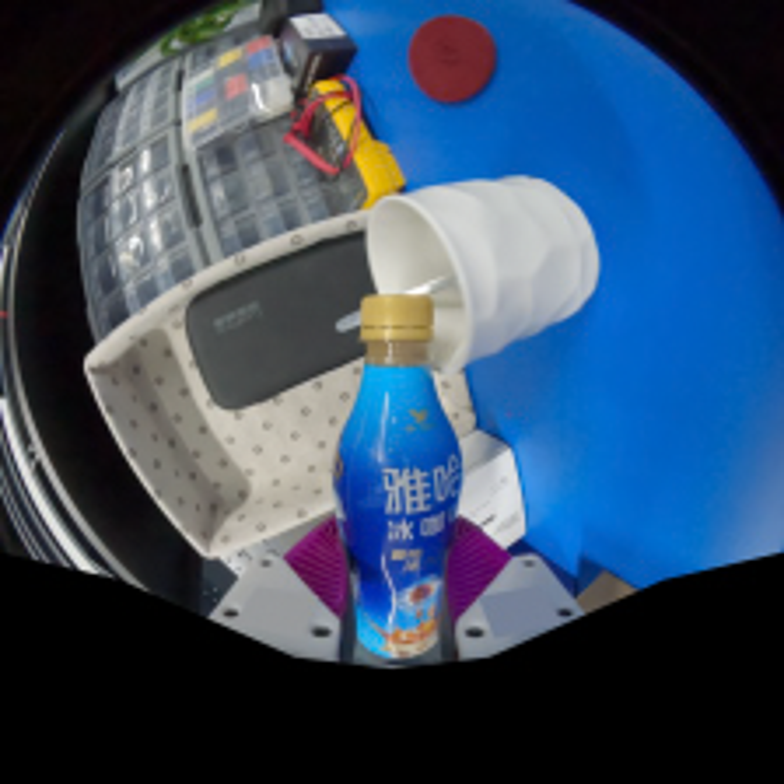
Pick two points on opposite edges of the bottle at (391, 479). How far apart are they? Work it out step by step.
True size ≈ 4.5 cm
Endpoints: (334, 479), (460, 479)
Size in the image = 460 − 334 = 126 px
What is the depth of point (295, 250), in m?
0.230
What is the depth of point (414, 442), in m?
0.098
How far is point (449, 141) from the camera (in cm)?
16.0
